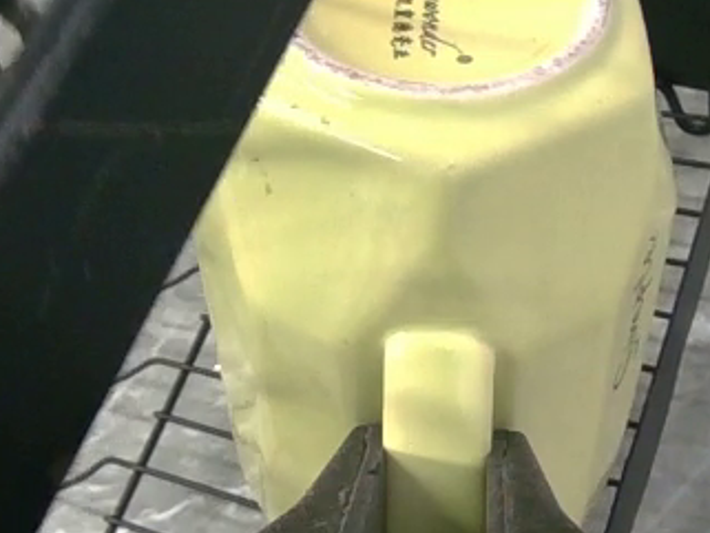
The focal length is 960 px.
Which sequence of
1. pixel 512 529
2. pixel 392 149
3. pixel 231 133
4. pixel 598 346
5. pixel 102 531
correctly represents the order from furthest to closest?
pixel 102 531
pixel 598 346
pixel 392 149
pixel 512 529
pixel 231 133

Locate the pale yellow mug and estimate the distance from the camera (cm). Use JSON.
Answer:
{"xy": [454, 140], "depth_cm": 11.8}

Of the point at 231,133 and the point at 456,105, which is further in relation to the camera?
the point at 456,105

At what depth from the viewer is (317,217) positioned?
12.7cm

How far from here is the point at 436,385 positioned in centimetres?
12.7

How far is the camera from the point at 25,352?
0.215 feet

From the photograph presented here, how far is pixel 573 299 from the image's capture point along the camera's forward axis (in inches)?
5.26

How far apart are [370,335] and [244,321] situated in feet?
0.078

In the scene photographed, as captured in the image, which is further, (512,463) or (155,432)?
(155,432)

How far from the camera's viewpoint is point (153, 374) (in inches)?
13.25

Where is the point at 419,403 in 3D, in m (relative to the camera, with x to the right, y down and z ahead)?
(0.009, 0.018, 0.128)

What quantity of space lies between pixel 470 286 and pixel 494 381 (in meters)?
0.017

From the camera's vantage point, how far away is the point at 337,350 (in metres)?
0.135

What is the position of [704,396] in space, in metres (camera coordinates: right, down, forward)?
(0.108, 0.040, 0.282)

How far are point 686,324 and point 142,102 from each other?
0.249 metres

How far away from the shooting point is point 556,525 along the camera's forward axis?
9.9 centimetres

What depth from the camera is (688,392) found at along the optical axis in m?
0.285
